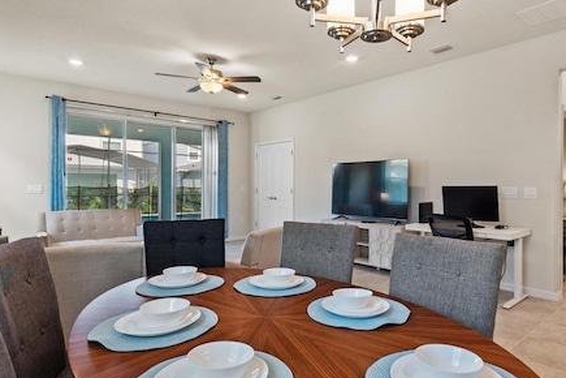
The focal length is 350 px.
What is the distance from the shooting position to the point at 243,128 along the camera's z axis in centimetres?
769

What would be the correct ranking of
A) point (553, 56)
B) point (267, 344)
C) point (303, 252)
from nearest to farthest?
1. point (267, 344)
2. point (303, 252)
3. point (553, 56)

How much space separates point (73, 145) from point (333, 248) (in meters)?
5.54

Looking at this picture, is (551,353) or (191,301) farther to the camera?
(551,353)

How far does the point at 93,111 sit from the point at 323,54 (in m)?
4.08

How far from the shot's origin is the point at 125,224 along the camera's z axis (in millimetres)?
5313

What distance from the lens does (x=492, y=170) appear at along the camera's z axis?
3754 mm

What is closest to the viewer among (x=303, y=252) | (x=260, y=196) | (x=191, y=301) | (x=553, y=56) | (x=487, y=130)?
(x=191, y=301)

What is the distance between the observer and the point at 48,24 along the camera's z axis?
3.69 m

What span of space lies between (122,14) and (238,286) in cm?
293

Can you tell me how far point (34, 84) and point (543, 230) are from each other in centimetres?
699

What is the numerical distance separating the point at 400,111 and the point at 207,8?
112 inches

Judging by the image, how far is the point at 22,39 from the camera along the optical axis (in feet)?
13.6

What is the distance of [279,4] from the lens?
302cm

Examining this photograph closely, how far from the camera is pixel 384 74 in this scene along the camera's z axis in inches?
190

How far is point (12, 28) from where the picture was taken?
3.84 meters

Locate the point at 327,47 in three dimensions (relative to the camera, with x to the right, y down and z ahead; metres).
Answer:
(0.52, -1.60, 3.91)

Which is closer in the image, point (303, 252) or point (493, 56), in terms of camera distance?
point (303, 252)

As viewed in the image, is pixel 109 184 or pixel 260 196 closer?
pixel 109 184

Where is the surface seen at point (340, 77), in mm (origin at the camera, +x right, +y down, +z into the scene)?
(870, -1637, 5042)

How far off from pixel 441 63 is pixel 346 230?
3.32m

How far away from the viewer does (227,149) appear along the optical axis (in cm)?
741

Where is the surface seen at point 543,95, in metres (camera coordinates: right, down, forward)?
(2.72, -0.97, 3.31)
